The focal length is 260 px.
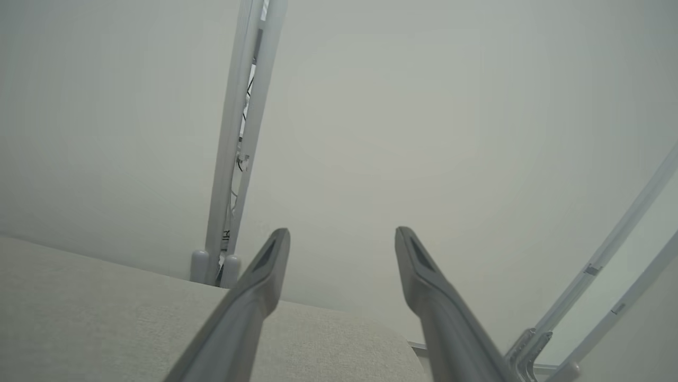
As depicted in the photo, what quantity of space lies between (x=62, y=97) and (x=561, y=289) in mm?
1261

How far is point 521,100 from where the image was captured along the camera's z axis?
1.731ft

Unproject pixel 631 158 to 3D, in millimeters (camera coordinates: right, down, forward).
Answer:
(678, -125, 573)

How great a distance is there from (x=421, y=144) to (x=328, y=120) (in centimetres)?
20.4

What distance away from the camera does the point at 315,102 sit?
0.527 meters

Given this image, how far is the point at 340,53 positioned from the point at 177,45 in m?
0.308

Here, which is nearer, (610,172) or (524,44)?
(524,44)

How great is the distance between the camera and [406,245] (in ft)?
0.305

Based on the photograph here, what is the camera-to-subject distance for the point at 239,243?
64.1 cm

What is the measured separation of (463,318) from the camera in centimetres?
6.8

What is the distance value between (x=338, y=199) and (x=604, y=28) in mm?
633

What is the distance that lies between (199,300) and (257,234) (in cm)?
27.0

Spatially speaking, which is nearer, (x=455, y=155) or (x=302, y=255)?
(x=455, y=155)

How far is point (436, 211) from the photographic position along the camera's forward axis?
2.005ft

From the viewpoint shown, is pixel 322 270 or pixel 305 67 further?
pixel 322 270

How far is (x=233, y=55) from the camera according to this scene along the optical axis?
493 mm

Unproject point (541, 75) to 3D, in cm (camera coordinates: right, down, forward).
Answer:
(40.8, -27.5, 51.1)

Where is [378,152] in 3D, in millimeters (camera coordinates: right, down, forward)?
(85, -129, 562)

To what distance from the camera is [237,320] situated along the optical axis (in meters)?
0.066

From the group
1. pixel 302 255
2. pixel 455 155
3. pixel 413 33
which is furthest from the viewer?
pixel 302 255

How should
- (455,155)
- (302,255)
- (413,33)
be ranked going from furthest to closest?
(302,255) → (455,155) → (413,33)

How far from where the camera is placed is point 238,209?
0.607 metres

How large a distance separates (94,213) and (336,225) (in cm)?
55.4
